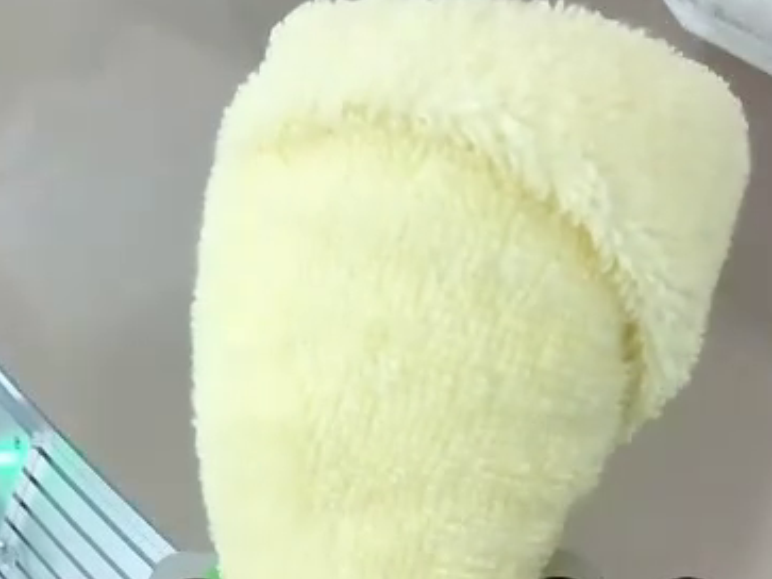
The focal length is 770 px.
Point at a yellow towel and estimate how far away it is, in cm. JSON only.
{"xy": [471, 205], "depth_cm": 8.1}
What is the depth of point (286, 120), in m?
0.087
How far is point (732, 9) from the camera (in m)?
0.242
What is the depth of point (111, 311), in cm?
38.2
